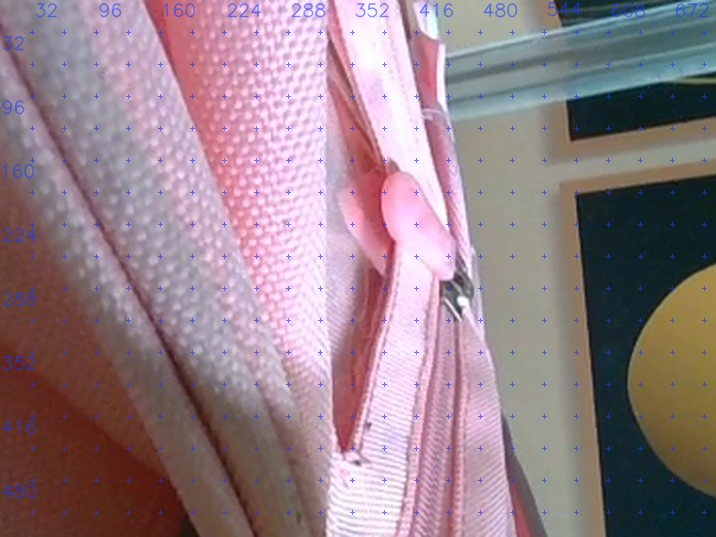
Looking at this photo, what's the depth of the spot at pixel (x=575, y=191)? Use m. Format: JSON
{"result_m": 0.66}
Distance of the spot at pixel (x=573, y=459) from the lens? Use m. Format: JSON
{"result_m": 0.63}
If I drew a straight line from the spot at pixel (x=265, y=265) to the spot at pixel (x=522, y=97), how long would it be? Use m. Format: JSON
{"result_m": 0.62}
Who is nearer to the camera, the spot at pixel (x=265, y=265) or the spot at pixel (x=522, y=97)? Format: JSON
{"result": "spot at pixel (x=265, y=265)"}
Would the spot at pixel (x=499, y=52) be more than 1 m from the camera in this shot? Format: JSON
{"result": false}
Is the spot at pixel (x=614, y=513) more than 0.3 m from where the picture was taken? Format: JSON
{"result": true}
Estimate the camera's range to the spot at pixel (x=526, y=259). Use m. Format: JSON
{"result_m": 0.66}
